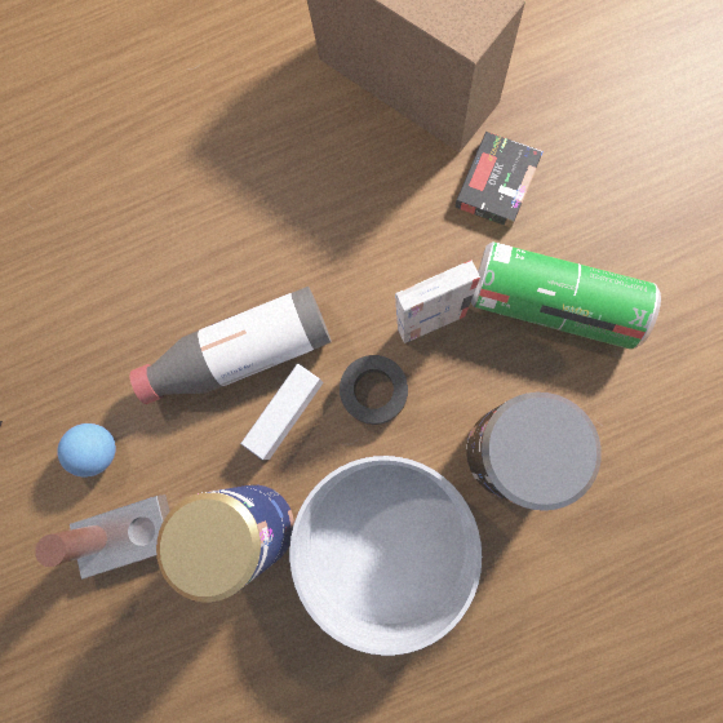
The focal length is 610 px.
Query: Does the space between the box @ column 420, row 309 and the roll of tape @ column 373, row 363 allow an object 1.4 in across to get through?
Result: no
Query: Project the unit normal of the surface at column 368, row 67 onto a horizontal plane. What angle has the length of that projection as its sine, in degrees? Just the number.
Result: 90
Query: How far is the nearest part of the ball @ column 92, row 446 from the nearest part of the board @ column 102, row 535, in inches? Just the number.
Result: 1.2
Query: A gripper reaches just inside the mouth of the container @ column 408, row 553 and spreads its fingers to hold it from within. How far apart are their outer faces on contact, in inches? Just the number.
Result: 5.0
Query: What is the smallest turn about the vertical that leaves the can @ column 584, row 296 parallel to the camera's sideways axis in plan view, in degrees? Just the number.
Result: 17
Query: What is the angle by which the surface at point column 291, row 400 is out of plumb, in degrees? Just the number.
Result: 90
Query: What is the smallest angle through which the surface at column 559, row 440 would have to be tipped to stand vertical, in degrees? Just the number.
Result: 90
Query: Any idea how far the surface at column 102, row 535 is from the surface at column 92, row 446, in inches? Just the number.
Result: 2.8
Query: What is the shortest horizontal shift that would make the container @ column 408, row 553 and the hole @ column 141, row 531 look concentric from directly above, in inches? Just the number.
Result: 7.6
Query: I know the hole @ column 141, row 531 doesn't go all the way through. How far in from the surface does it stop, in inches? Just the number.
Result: 0.3
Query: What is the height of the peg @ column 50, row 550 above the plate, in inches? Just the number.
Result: 2.3
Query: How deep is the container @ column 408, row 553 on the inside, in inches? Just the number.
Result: 2.1
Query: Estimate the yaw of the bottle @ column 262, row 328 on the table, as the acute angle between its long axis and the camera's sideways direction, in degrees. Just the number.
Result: 22
